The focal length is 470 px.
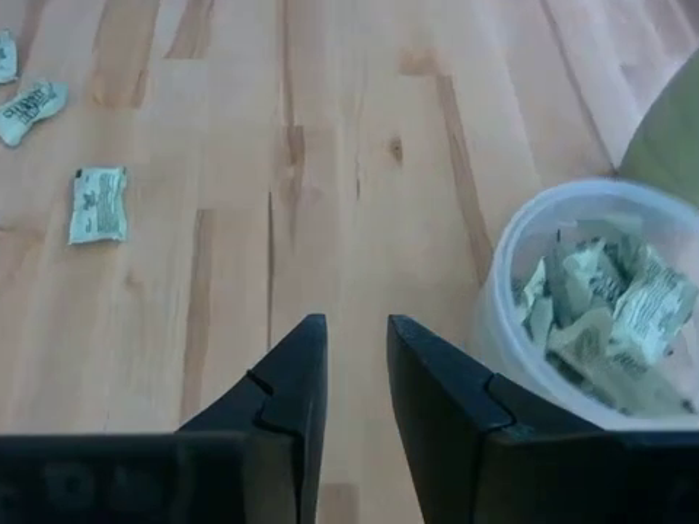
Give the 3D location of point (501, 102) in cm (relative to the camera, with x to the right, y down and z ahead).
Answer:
(10.8, -11.3, 34.2)

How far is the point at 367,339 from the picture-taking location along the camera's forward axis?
25.8 cm

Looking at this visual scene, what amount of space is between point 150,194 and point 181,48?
0.419 feet

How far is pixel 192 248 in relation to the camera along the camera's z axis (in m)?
0.272

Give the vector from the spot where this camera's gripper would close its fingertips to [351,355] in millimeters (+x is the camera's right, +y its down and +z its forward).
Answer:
(-3, 32, 144)

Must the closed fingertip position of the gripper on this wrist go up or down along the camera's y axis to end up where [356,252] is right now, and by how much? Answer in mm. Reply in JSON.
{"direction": "up", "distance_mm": 24}

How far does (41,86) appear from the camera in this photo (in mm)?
308

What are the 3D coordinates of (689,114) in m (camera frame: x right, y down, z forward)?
(0.165, -0.072, 0.238)

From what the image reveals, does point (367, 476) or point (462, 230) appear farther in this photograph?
point (462, 230)

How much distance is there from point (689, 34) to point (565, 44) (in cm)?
10.6

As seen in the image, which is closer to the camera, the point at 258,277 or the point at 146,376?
the point at 146,376

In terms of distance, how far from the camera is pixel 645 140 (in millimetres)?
273

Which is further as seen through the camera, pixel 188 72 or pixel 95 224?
pixel 188 72

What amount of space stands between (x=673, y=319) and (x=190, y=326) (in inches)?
8.69

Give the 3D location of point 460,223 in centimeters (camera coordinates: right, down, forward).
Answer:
(6.8, -2.4, 29.5)

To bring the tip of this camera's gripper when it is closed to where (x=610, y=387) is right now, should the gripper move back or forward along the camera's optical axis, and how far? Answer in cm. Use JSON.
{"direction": "forward", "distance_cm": 7.8}

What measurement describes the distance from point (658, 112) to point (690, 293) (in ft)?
0.386

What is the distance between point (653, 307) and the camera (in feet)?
0.627

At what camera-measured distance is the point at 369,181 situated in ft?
0.995

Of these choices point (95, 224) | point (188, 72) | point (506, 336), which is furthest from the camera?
point (188, 72)

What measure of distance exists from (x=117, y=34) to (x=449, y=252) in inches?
11.41

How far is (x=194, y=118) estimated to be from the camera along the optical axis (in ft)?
1.027

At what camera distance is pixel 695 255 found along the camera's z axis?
0.673 feet

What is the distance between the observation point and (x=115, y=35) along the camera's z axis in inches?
13.41

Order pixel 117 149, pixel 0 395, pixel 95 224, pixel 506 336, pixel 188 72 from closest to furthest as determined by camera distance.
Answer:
pixel 506 336
pixel 0 395
pixel 95 224
pixel 117 149
pixel 188 72

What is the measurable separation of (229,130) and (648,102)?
11.88 inches

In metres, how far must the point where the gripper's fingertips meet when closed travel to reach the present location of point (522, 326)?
0.092
